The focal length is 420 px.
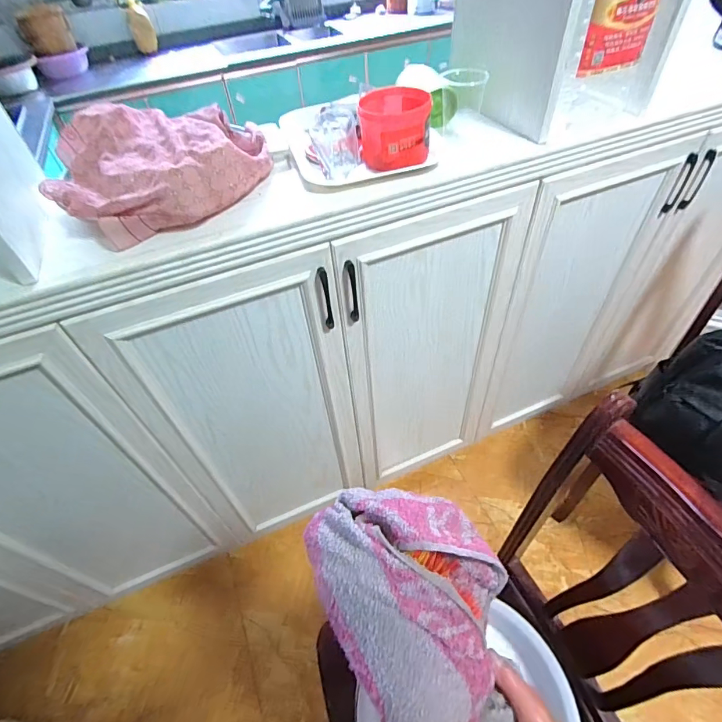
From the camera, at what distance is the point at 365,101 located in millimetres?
666

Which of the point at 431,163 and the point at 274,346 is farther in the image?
the point at 274,346

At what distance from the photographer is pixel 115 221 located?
56.7 cm

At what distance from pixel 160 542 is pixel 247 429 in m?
0.527

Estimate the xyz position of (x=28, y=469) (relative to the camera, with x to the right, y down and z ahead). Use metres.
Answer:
(-0.656, 0.215, 0.833)

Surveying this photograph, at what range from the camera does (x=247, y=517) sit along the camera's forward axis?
1.164 meters

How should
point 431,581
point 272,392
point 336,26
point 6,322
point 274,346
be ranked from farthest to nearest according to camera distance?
point 336,26
point 272,392
point 274,346
point 6,322
point 431,581

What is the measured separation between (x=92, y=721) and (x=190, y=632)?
270mm

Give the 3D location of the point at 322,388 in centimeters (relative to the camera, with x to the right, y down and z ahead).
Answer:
(-8.2, 5.9, 90.0)

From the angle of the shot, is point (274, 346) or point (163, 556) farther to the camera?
point (163, 556)

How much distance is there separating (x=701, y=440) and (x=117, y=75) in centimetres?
263.5

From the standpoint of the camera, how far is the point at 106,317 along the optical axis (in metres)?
0.601

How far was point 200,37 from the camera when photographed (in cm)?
214.4

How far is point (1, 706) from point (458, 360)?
1.413 meters

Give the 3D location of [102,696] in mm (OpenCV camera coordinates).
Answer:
(-665, 862, 1085)

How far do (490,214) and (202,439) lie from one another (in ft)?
2.341

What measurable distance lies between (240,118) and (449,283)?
1.807m

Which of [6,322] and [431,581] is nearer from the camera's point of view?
[431,581]

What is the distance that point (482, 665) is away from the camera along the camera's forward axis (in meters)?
0.351

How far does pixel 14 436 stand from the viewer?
2.443 ft

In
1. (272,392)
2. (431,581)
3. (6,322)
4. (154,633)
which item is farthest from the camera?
(154,633)

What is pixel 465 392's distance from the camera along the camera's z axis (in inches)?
45.20

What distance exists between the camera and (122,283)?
58.5 centimetres
